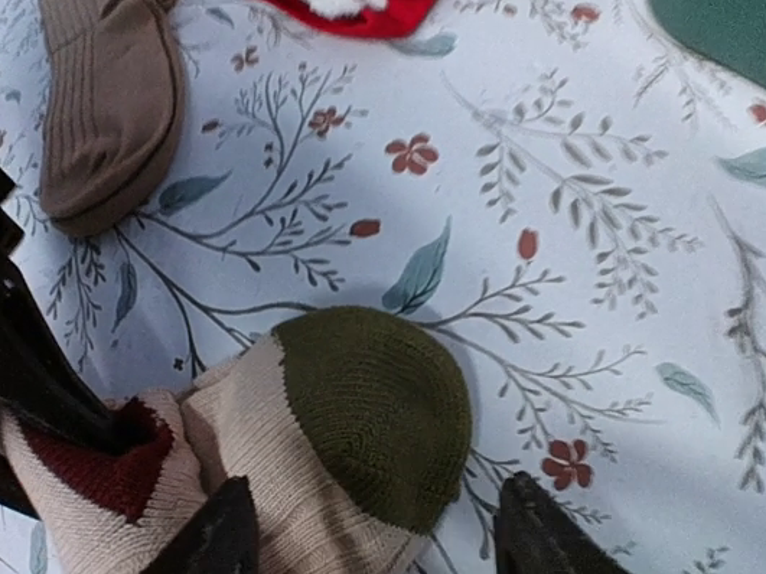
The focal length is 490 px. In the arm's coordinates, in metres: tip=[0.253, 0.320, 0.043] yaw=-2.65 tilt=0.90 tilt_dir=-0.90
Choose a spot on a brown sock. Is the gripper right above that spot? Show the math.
Brown sock: pixel (114, 120)
Going straight down, the gripper lands at: (386, 496)
Gap right in the image ≈ -0.118 m
Gap up in the image ≈ 0.142 m
Image right, in the arm's axes = (cos(yaw), sin(yaw)) = (cos(-2.65), sin(-2.65)) = (-0.882, -0.472)
Image up, in the arm's axes = (-sin(yaw), cos(yaw)) = (0.472, -0.882)
Move = gap right * image right + gap up * image up = -0.118 * (-0.882, -0.472) + 0.142 * (0.472, -0.882) = (0.171, -0.070) m
Goal = tip + move = (0.253, 0.320) + (0.171, -0.070) = (0.424, 0.250) m
Length of the move = sqrt(0.171^2 + (-0.070)^2) = 0.185 m
Lined up (within 0.02 m)? 0.185 >= 0.02, so no
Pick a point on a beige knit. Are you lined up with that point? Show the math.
Beige knit: pixel (322, 547)
Going straight down, the gripper lands at: (386, 496)
Gap right in the image ≈ -0.016 m
Gap up in the image ≈ -0.013 m
Image right, in the arm's axes = (cos(yaw), sin(yaw)) = (cos(-2.65), sin(-2.65)) = (-0.882, -0.472)
Image up, in the arm's axes = (-sin(yaw), cos(yaw)) = (0.472, -0.882)
Move = gap right * image right + gap up * image up = -0.016 * (-0.882, -0.472) + (-0.013) * (0.472, -0.882) = (0.008, 0.019) m
Goal = tip + move = (0.253, 0.320) + (0.008, 0.019) = (0.261, 0.339) m
Length of the move = sqrt(0.008^2 + 0.019^2) = 0.021 m
Lined up (within 0.02 m)? 0.021 >= 0.02, so no
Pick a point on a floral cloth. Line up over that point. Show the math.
Floral cloth: pixel (528, 178)
Going straight down, the gripper lands at: (386, 496)
Gap right in the image ≈ 0.044 m
Gap up in the image ≈ 0.087 m
Image right, in the arm's axes = (cos(yaw), sin(yaw)) = (cos(-2.65), sin(-2.65)) = (-0.882, -0.472)
Image up, in the arm's axes = (-sin(yaw), cos(yaw)) = (0.472, -0.882)
Move = gap right * image right + gap up * image up = 0.044 * (-0.882, -0.472) + 0.087 * (0.472, -0.882) = (0.002, -0.098) m
Goal = tip + move = (0.253, 0.320) + (0.002, -0.098) = (0.255, 0.222) m
Length of the move = sqrt(0.002^2 + (-0.098)^2) = 0.098 m
Lined up already (within 0.02 m)? 0.098 >= 0.02, so no
